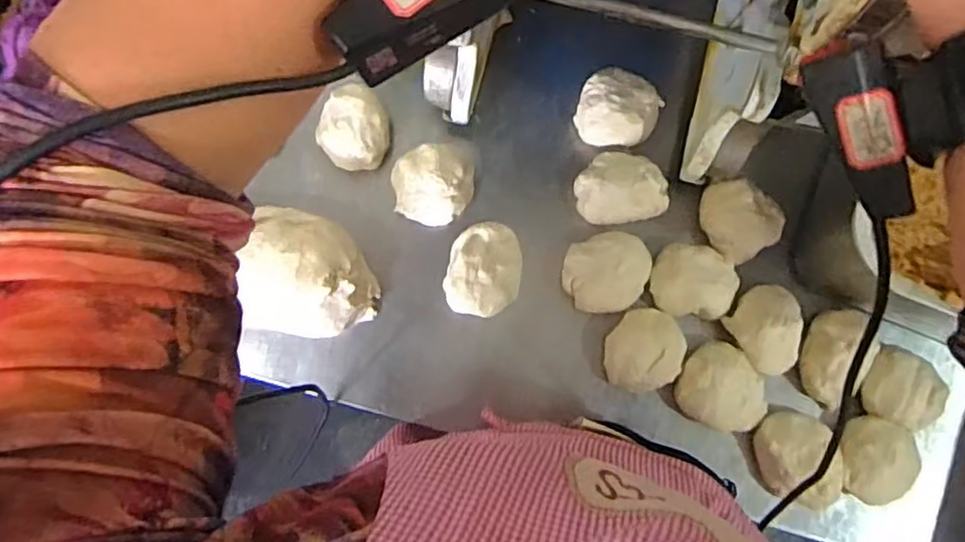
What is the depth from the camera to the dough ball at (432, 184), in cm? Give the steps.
Opposite edges: (390, 184), (474, 184)
True size across the line of sight: about 7.6 cm
Size in pixels = 474 - 390 = 84 px
Focal length: about 670 px
Depth = focal length * true size / size in pixels = 670 * 7.6 / 84 = 60.6 cm
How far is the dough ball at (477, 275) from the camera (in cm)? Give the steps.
Opposite edges: (483, 221), (483, 318)
True size across the line of sight: about 8.7 cm
Size in pixels = 318 - 221 = 97 px
Depth = focal length * true size / size in pixels = 670 * 8.7 / 97 = 60.1 cm
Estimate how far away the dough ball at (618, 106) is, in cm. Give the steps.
Opposite edges: (576, 106), (664, 106)
True size across the line of sight: about 8.1 cm
Size in pixels = 664 - 576 = 88 px
Depth = focal length * true size / size in pixels = 670 * 8.1 / 88 = 61.7 cm
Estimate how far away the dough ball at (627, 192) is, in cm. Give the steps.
Opposite edges: (572, 188), (668, 188)
True size across the line of sight: about 8.7 cm
Size in pixels = 668 - 572 = 96 px
Depth = focal length * true size / size in pixels = 670 * 8.7 / 96 = 60.7 cm
